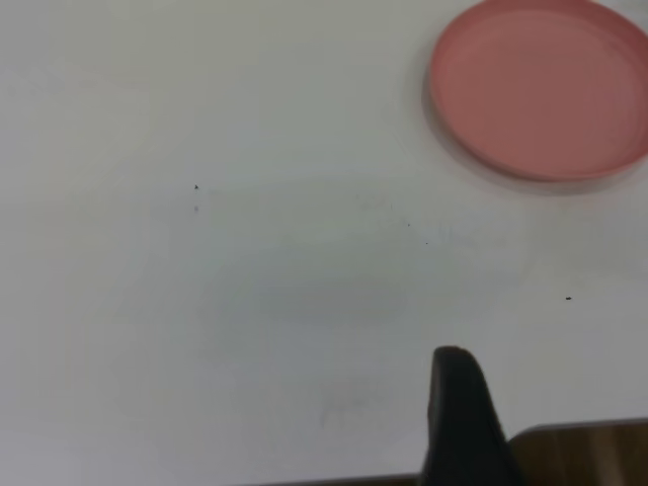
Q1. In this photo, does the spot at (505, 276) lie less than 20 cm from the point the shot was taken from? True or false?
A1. false

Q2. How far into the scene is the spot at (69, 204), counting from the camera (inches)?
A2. 16.4 in

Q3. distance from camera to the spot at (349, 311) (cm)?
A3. 38.4 cm

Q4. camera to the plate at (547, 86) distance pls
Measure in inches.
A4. 18.1 in

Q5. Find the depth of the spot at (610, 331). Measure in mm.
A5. 379 mm

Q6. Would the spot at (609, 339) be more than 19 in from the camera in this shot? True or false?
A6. false

